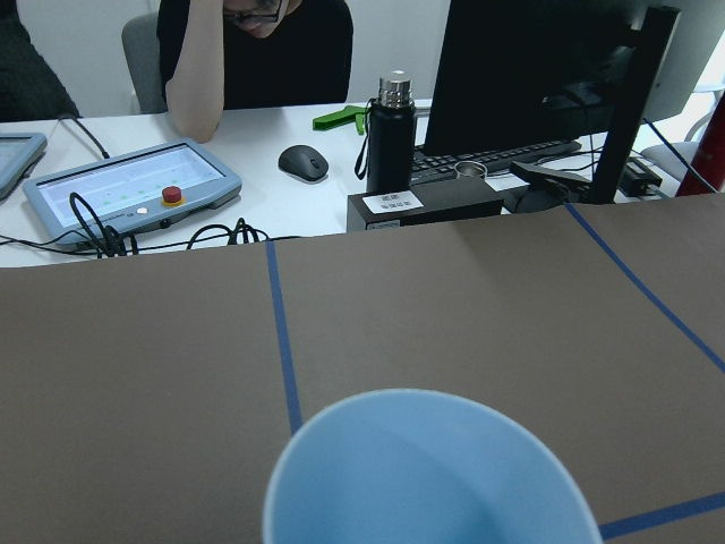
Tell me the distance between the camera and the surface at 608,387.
I'd say 43.5 centimetres.
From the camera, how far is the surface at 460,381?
Depth: 43.1 centimetres.
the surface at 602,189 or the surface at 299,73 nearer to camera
It's the surface at 602,189.
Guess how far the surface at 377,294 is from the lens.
Estimated at 53.1 centimetres.
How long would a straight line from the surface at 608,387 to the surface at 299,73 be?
That's roughly 90.0 centimetres.
